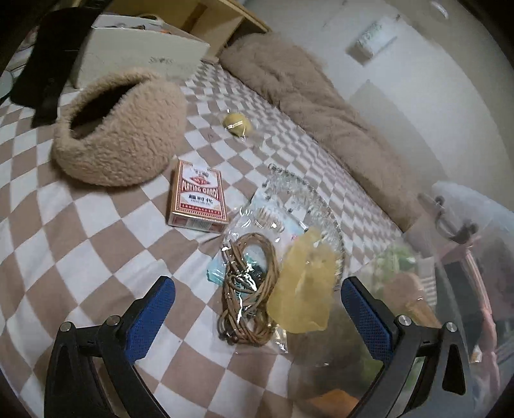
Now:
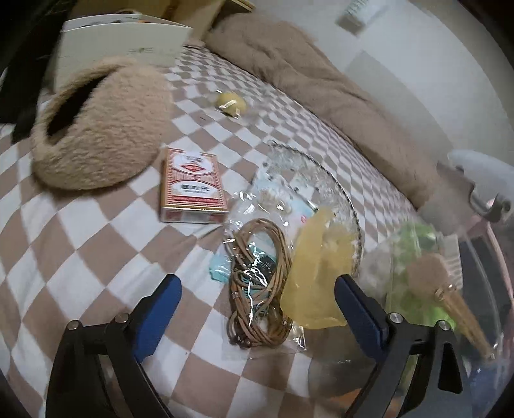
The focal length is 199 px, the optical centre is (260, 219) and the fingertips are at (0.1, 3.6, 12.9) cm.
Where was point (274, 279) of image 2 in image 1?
[263, 286]
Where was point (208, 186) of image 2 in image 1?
[212, 198]
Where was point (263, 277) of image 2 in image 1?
[254, 283]
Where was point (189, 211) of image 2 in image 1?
[194, 218]
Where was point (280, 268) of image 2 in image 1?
[269, 277]
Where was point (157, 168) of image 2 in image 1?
[167, 177]
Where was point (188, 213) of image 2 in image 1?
[193, 221]
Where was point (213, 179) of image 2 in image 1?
[217, 193]
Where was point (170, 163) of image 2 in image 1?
[180, 174]
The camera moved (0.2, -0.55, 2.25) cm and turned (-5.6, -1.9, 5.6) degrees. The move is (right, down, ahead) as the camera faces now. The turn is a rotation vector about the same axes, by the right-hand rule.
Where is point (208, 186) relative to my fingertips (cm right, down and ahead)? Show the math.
Same point in image 1: (212, 198)
Lens distortion: small
Without the rotation = (212, 198) rotated by (5.6, 1.9, -5.6) degrees = (216, 183)
Parallax in x = 216 − 208 = 8 px, too small to triangulate
Depth ≈ 17.0 cm
Right of the camera ≈ -4.6 cm
Down from the camera ≈ -3.0 cm
From the fingertips = (right, down, depth) − fingertips = (-4.6, -3.0, 17.0) − (0.1, 3.6, 12.9) = (-4.7, -6.6, 4.1) cm
Is that point where the fingertips would close? no
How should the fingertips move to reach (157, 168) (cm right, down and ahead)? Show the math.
Same point in image 1: (167, 177)
Lens distortion: too large to triangulate
Depth ≈ 16.5 cm
Right of the camera ≈ -9.7 cm
Down from the camera ≈ -4.9 cm
From the fingertips = (right, down, depth) − fingertips = (-9.7, -4.9, 16.5) − (0.1, 3.6, 12.9) = (-9.8, -8.5, 3.6) cm
Is that point where the fingertips would close? no
